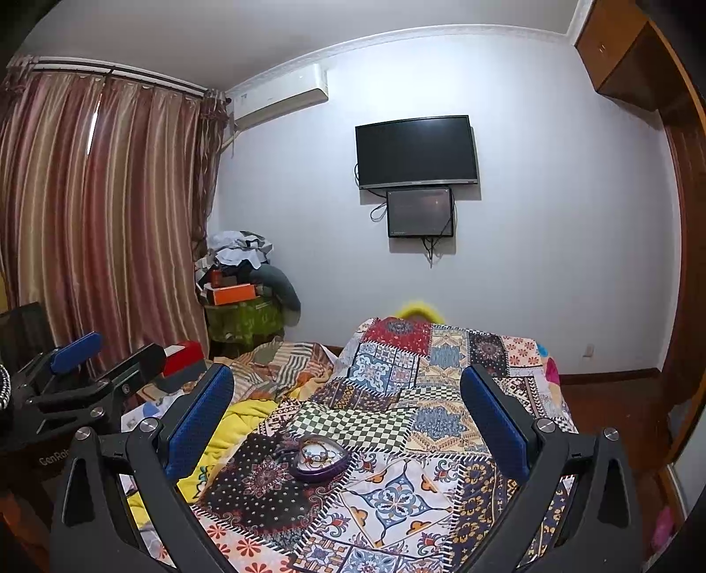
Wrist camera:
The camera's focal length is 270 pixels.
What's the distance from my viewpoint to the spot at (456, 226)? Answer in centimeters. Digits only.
149

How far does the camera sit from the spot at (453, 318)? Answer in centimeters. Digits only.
161

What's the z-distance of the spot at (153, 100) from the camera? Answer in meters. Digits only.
1.32

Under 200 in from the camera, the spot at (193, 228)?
yes

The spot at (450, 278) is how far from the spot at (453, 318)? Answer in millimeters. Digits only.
251

